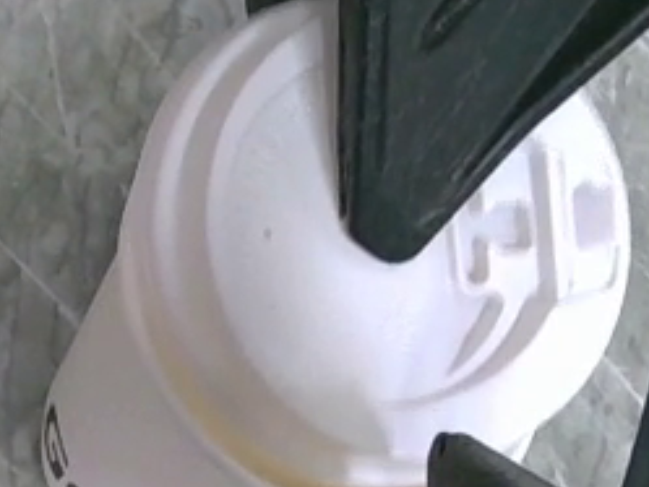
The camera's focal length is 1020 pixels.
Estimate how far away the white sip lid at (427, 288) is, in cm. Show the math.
Physical size ≈ 8.2 cm
Edges: (140, 170), (597, 359)
Size in the image = √((597 - 140)² + (359 - 170)²) = 495 px
Depth = focal length × physical size / size in the image = 1020 × 8.2 / 495 = 16.9 cm
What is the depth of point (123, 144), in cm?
29.9
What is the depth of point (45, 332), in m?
0.285
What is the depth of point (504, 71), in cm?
15.2
